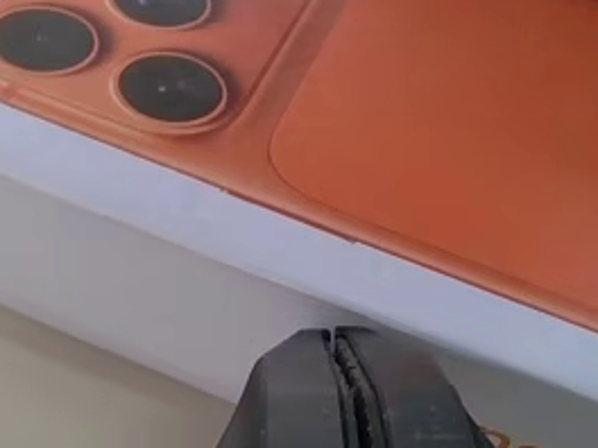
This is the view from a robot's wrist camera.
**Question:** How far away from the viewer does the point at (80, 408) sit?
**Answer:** 5.0in.

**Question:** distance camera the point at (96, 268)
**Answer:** 4.3in.

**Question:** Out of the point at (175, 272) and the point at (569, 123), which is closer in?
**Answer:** The point at (175, 272).

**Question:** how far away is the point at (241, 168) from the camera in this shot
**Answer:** 4.2in.

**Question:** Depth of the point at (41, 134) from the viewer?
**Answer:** 4.2in.

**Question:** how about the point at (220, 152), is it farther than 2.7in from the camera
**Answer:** Yes.

